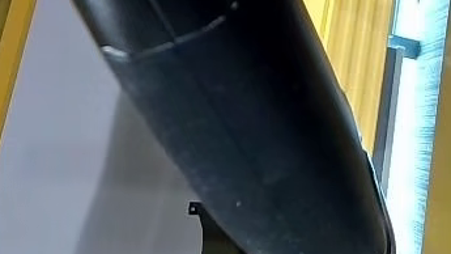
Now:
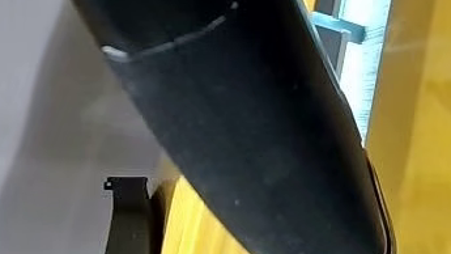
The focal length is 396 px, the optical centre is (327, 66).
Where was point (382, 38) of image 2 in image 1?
[441, 52]
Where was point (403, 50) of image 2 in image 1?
out of view
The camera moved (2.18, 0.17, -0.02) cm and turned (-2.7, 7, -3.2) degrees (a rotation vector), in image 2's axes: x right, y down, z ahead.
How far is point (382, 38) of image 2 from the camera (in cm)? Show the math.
Same point in image 1: (441, 52)
Lens distortion: small
With the camera's turn undone = (441, 52) rotated by (2.7, -7, 3.2) degrees = (391, 39)
Shift in x = 391 - 382 = 9 px, too small to triangulate
Estimated depth ≈ 82.5 cm
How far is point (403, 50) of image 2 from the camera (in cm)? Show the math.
Same point in image 1: out of view, so can't triangulate
Estimated depth ≈ 73.4 cm
